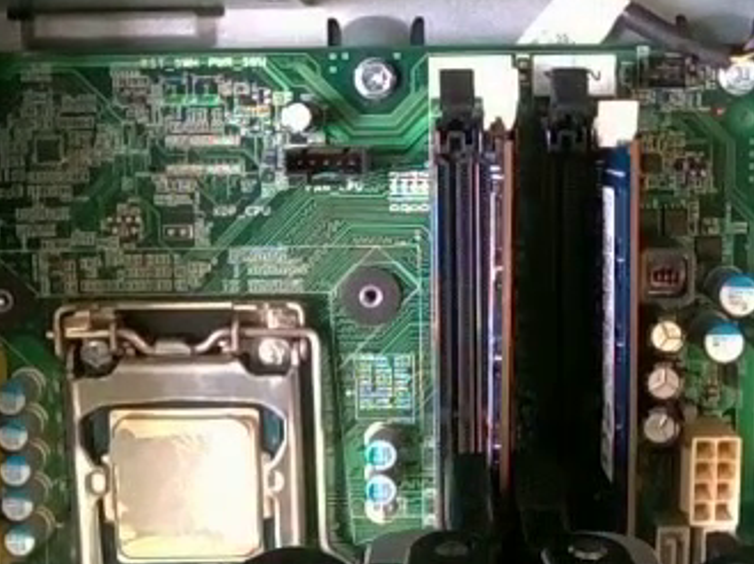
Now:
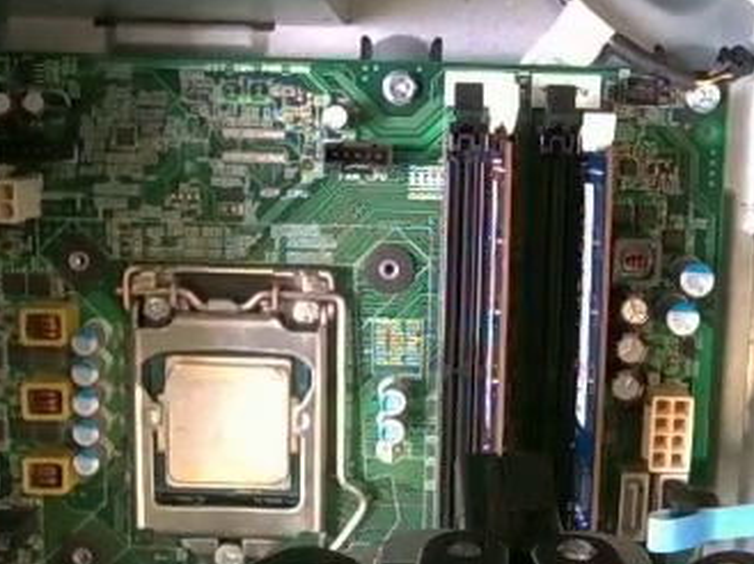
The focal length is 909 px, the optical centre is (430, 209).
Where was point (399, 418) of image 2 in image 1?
[390, 473]
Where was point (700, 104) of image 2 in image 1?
[735, 84]
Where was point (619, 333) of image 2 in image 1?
[650, 364]
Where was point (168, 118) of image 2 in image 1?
[99, 126]
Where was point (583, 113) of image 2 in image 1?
[596, 101]
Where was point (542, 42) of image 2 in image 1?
[543, 17]
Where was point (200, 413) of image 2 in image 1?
[153, 476]
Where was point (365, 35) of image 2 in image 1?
[332, 17]
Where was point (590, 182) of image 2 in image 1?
[609, 184]
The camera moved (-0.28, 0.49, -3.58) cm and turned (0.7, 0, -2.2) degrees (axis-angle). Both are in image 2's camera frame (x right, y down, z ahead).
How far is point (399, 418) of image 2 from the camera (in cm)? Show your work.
In image 1: (390, 473)
Lens distortion: small
Corrected for the turn = (390, 473) rotated by (-0.7, 0, 2.2) degrees = (379, 483)
Shift in y = 483 − 418 = 65 px
Pixels from centre = 483 − 209 = 274 px
Depth = (focal length × move down − pixels from centre × move ahead) / shift = (909 × 0.49 − 274 × (-3.58)) / 65 = (445.41 − (-980.92)) / 65 = 1426.33 / 65 = 21.9 cm
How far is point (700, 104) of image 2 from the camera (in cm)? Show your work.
In image 1: (735, 84)
Lens distortion: small
Corrected for the turn = (735, 84) rotated by (-0.7, 0, 2.2) degrees = (739, 107)
Shift in x = 739 − 700 = 39 px
Pixels from centre = 739 − 430 = 309 px
Depth = (focal length × move right − pixels from centre × move ahead) / shift = (909 × (-0.28) − 309 × (-3.58)) / 39 = (-254.52 − (-1106.22)) / 39 = 851.7 / 39 = 21.8 cm
